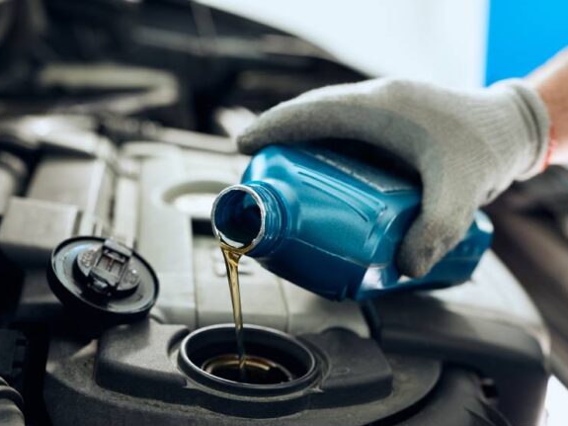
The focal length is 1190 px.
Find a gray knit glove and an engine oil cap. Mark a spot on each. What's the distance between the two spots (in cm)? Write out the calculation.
Gray knit glove: at (427, 141), depth ~ 80.7 cm
Engine oil cap: at (102, 279), depth ~ 73.8 cm
Offset in the image plane ~ 22.5 cm
Depth offset = 80.7 - 73.8 = 6.9 cm
Total distance = sqrt(offset in the image plane**2 + depth offset**2) = sqrt(22.5**2 + 6.9**2) = 23.5 cm
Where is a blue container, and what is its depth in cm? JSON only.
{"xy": [333, 224], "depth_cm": 73.6}
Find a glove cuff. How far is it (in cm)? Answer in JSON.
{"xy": [531, 124], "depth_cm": 86.1}
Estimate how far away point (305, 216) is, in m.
0.734
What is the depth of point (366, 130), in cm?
81.3
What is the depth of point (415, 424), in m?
0.735
